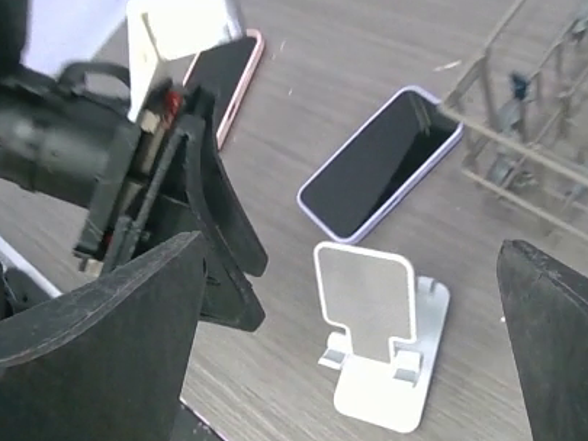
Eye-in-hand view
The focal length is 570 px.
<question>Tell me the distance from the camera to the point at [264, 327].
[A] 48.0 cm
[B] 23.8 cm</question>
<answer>A</answer>
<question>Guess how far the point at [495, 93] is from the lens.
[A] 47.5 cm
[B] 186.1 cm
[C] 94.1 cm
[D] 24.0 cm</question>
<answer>A</answer>
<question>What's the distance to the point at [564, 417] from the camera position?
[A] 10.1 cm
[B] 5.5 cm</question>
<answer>A</answer>
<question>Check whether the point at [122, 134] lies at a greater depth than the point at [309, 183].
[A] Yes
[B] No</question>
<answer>B</answer>
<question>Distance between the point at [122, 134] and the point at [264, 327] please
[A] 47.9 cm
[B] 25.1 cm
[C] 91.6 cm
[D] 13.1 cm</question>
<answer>B</answer>
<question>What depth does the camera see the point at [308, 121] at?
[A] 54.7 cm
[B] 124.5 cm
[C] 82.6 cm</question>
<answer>A</answer>
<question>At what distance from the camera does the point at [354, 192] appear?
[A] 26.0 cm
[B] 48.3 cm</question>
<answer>B</answer>
